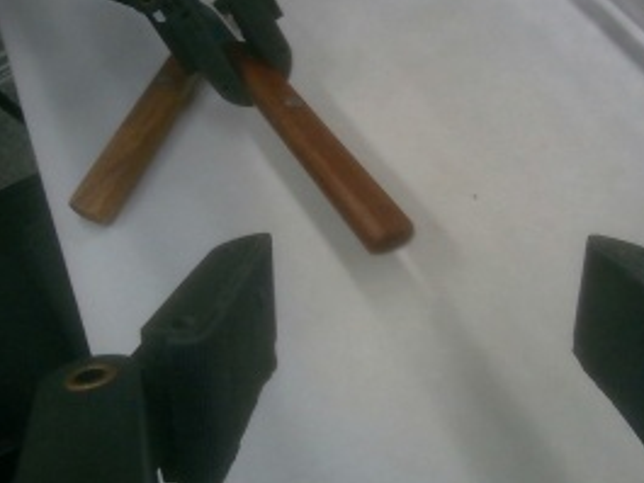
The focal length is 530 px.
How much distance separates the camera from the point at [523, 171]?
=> 0.176 m
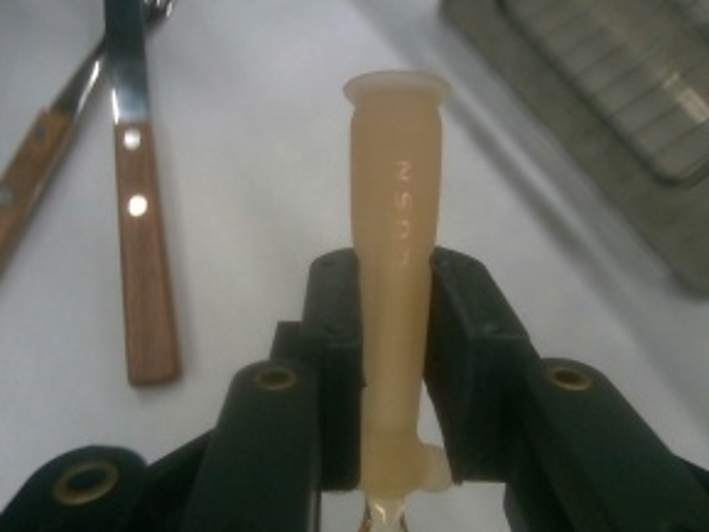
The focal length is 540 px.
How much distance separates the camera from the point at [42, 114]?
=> 0.196 m
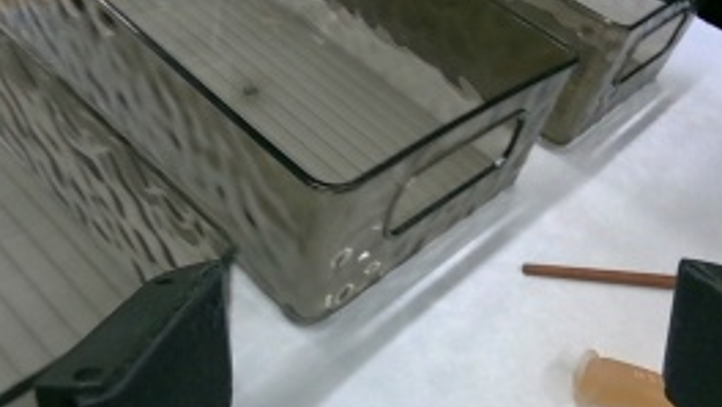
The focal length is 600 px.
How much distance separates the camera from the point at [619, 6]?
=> 0.414 m
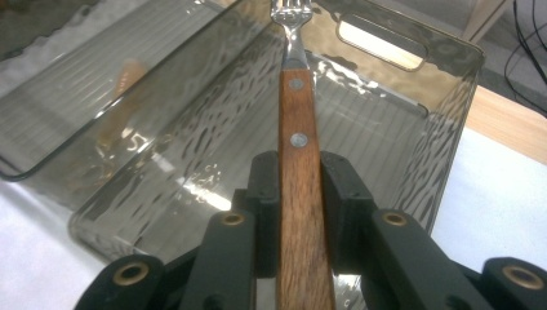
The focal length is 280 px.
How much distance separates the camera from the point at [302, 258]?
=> 0.074 m
